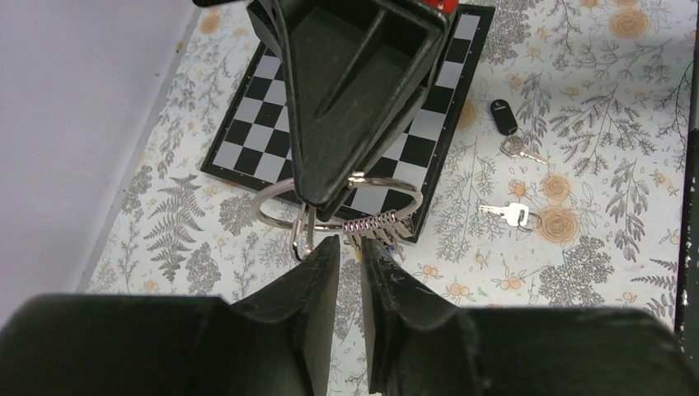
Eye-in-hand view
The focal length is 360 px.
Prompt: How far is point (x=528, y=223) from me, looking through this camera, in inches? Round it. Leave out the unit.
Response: 15

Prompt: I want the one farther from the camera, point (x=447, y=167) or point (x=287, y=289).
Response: point (x=447, y=167)

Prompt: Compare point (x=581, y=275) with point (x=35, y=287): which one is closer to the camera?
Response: point (x=581, y=275)

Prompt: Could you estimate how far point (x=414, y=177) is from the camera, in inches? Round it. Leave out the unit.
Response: 16

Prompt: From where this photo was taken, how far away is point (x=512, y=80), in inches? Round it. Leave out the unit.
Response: 17

